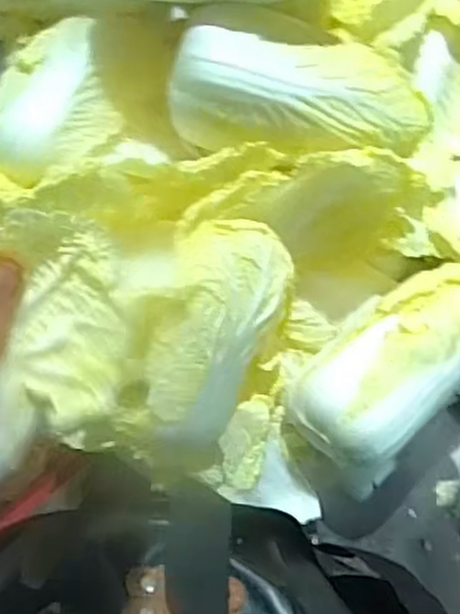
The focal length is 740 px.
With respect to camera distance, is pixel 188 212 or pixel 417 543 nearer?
pixel 188 212

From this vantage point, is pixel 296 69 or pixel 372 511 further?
pixel 372 511

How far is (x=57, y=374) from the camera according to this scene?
24.1 centimetres

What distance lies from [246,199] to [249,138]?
0.040 metres

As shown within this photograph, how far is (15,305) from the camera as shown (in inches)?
9.40

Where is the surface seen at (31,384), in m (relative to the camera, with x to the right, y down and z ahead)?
(-0.065, 0.025, 0.240)

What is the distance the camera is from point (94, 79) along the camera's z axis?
53.1 cm

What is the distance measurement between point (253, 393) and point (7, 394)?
32.7cm

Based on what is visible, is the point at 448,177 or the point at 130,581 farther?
the point at 448,177

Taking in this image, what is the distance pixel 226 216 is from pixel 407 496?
0.262 meters

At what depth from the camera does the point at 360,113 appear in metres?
0.483

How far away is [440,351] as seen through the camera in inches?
19.36

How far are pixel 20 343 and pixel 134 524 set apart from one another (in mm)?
177

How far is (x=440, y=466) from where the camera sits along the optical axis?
58.4cm

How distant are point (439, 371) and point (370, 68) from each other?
0.679 feet

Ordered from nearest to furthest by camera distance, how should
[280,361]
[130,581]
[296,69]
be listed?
[130,581] < [296,69] < [280,361]

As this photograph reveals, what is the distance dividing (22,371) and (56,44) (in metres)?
0.375

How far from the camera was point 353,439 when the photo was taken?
492 mm

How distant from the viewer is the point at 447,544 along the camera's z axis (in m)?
0.579

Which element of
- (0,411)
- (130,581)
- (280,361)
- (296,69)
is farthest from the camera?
(280,361)

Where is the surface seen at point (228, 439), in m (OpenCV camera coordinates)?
(-0.002, 0.096, 0.542)

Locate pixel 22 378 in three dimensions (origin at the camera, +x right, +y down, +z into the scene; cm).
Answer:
(-6.8, 2.3, 23.9)

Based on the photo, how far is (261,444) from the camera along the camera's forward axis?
552 millimetres
